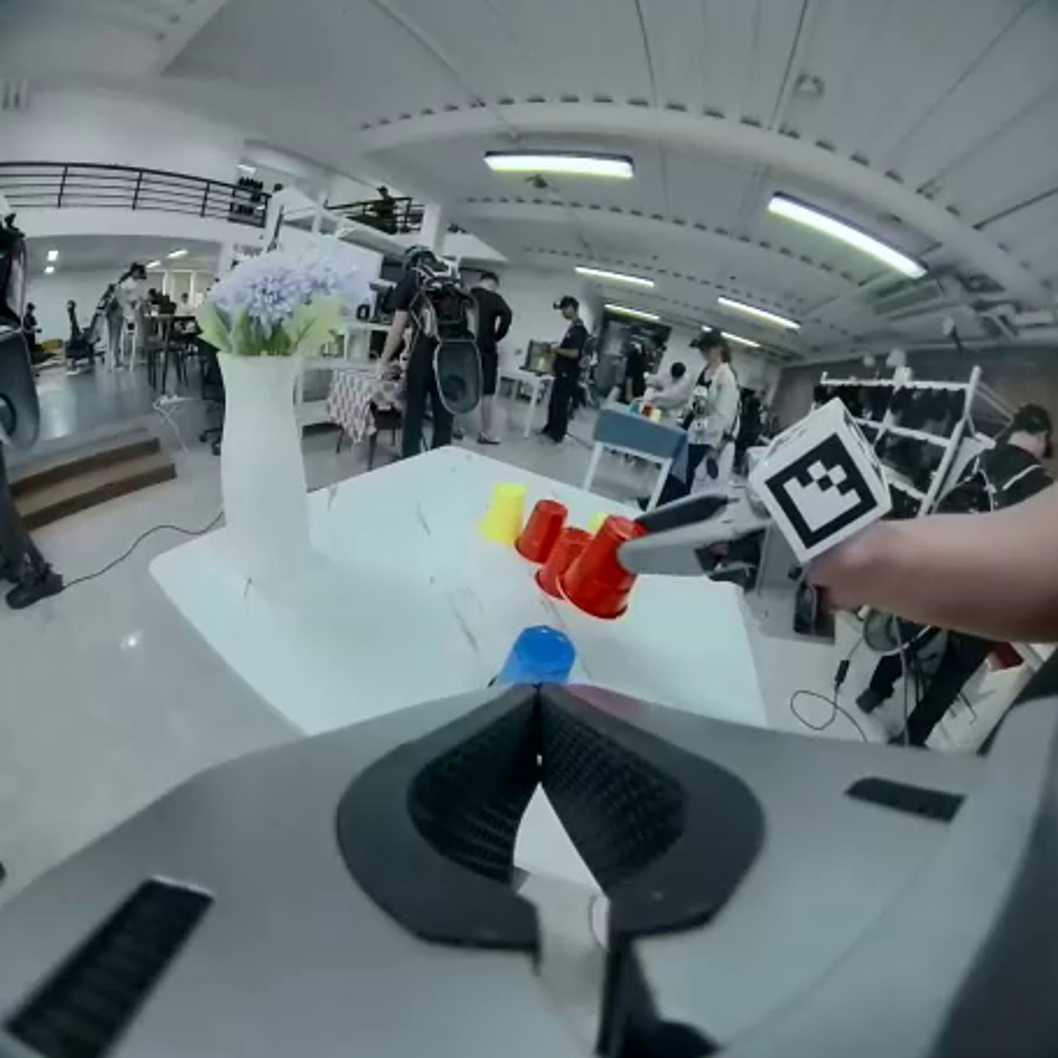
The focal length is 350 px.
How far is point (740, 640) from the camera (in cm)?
43.6
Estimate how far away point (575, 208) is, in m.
3.231
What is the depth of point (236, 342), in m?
0.211
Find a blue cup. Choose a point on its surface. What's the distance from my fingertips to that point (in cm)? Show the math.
Where the fingertips would meet: at (562, 681), depth ~ 11.0 cm
Blue cup: at (535, 654), depth ~ 25.3 cm
Ahead = object depth - fingertip depth = 25.3 - 11.0 = 14.3 cm
Right of the fingertips ~ -1.0 cm
Down from the fingertips ~ 4.7 cm
Straight-line distance = sqrt(ahead**2 + right**2 + down**2) = sqrt(14.3**2 + (-1.0)**2 + 4.7**2) = 15.1 cm
